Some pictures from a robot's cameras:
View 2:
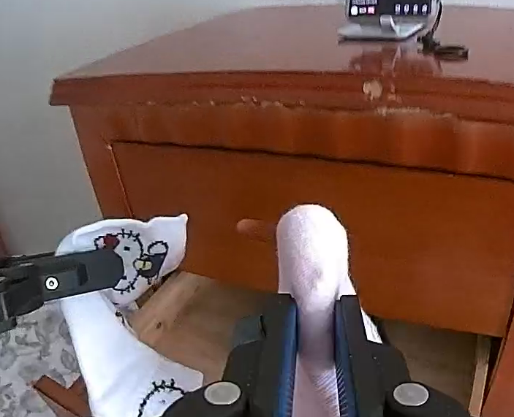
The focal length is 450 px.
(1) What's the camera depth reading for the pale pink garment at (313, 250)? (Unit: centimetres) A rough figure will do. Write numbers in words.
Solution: twelve centimetres
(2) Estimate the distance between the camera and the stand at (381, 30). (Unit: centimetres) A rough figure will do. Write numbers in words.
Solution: thirty-three centimetres
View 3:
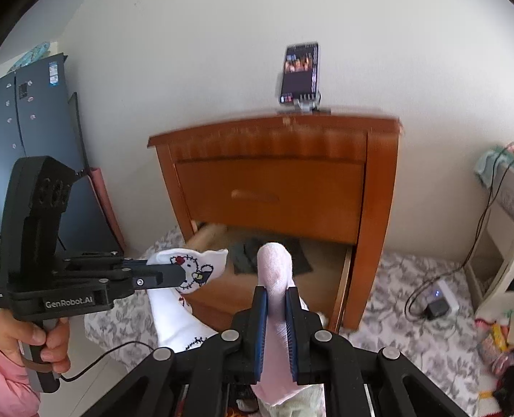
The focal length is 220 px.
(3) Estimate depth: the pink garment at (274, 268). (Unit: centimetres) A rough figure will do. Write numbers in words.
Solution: twelve centimetres
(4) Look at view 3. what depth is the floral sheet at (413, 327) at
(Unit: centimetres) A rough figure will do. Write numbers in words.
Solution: forty centimetres
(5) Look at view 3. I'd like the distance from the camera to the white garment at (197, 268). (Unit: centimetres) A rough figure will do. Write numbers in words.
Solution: eighteen centimetres
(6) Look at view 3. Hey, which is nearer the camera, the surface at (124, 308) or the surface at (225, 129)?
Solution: the surface at (225, 129)
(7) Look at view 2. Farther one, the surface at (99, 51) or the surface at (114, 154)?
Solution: the surface at (99, 51)
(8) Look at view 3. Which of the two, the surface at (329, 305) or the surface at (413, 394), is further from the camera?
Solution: the surface at (329, 305)
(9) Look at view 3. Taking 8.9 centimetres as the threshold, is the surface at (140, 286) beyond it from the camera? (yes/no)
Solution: yes
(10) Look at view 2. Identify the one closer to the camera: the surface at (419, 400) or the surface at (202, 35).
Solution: the surface at (419, 400)
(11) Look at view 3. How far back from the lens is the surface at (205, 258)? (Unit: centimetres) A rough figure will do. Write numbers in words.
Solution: eighteen centimetres
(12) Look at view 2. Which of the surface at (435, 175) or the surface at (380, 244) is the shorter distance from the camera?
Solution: the surface at (435, 175)
